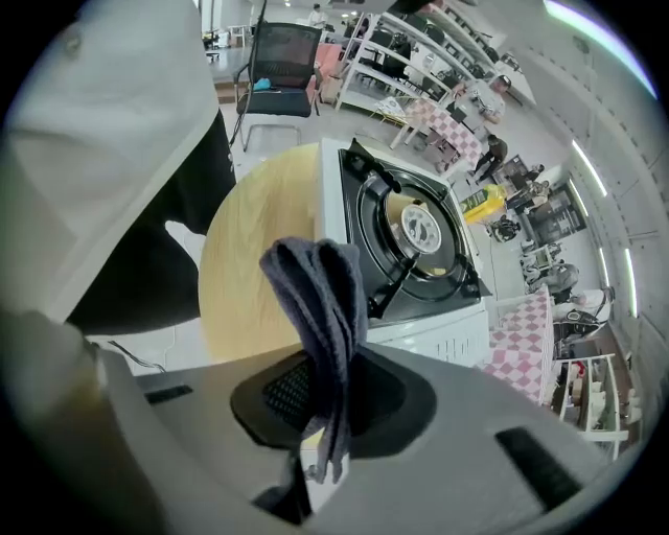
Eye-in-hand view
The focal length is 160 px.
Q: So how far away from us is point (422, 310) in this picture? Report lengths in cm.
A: ~15.1 centimetres
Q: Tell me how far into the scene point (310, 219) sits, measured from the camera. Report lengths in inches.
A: ~8.9 inches
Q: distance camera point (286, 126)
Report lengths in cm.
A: ~127.7 centimetres
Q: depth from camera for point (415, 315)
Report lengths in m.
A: ~0.147 metres
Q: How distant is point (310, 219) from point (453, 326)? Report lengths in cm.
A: ~23.6 centimetres
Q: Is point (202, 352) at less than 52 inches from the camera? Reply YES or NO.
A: YES
